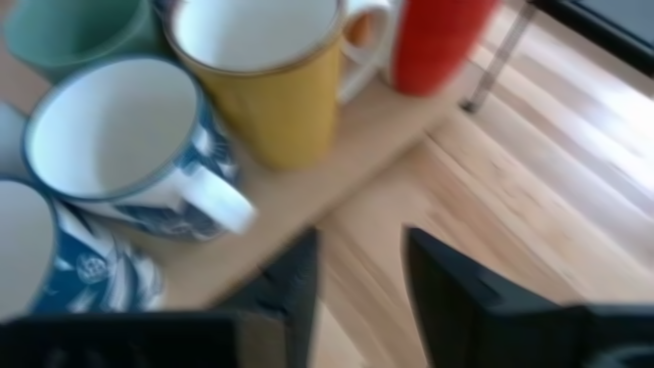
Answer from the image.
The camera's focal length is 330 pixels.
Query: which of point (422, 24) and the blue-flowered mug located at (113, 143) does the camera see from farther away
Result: point (422, 24)
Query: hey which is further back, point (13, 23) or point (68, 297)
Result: point (13, 23)
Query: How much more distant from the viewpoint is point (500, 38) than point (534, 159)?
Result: 66 mm
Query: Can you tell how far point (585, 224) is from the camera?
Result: 284 mm
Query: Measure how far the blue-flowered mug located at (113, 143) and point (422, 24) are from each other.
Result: 195 mm
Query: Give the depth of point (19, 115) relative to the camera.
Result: 201 mm
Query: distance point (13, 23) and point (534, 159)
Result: 410 mm
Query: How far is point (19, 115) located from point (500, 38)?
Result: 443 mm
